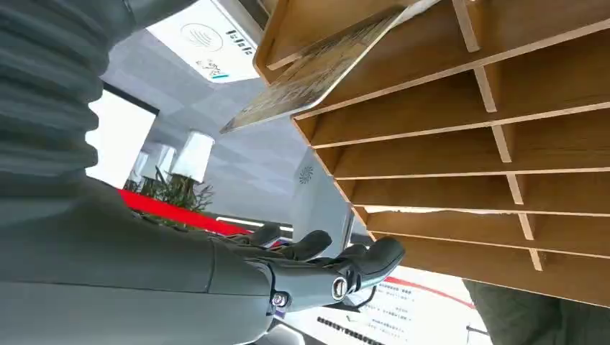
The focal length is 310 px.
Tell me the distance between the point at (149, 103) and the rack at (460, 151).
Options: 2.845 meters | 1.371 meters | 0.660 meters
-> 2.845 meters
Next, the distance between the point at (174, 101) and the point at (275, 138).
Options: 2.953 meters | 1.562 meters | 0.826 meters
-> 0.826 meters
Estimate the camera's range to the rack at (460, 151).
Options: 0.212 meters | 0.097 meters | 0.143 meters | 0.313 meters
-> 0.143 meters
Which one is farther, camera-wise: the point at (149, 103) or the point at (429, 247)?
Options: the point at (429, 247) | the point at (149, 103)
-> the point at (149, 103)
Judging by depth only, is the point at (596, 278) nearer to the viewer than the point at (483, 77)?
Options: No | Yes
-> No
Which one's further back, the point at (275, 138) or the point at (367, 165)?
Options: the point at (367, 165) | the point at (275, 138)
-> the point at (275, 138)
